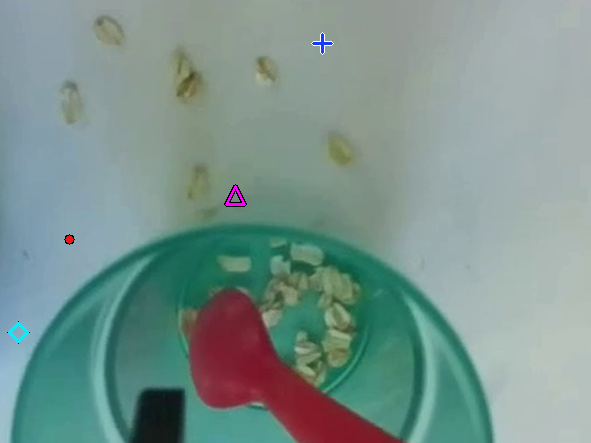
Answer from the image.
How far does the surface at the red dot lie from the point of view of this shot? Maybe 12.4 inches.
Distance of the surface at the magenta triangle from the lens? Somewhere near 12.3 inches.
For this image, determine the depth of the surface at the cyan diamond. Roughly 12.6 inches.
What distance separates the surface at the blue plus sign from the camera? That's 12.1 inches.
